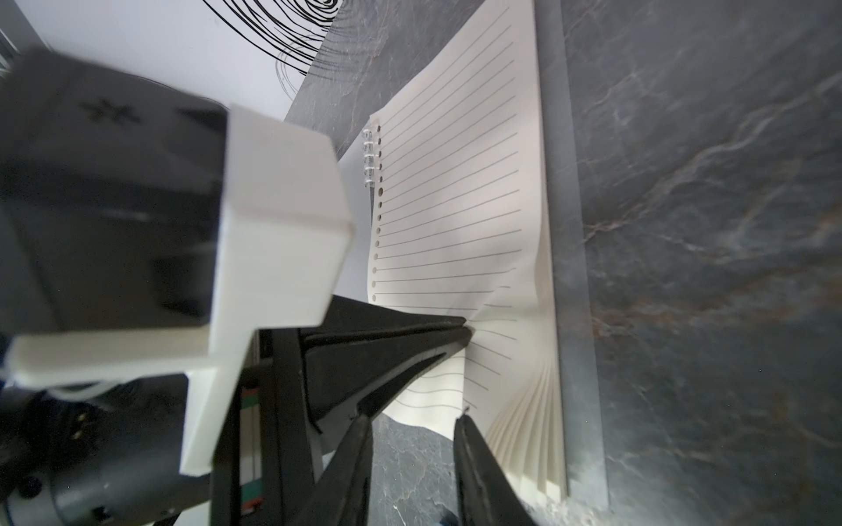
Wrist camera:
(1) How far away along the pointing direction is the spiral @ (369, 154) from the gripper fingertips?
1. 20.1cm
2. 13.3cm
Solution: 1. 20.1cm
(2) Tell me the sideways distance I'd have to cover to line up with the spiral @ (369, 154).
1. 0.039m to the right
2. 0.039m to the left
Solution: 2. 0.039m to the left
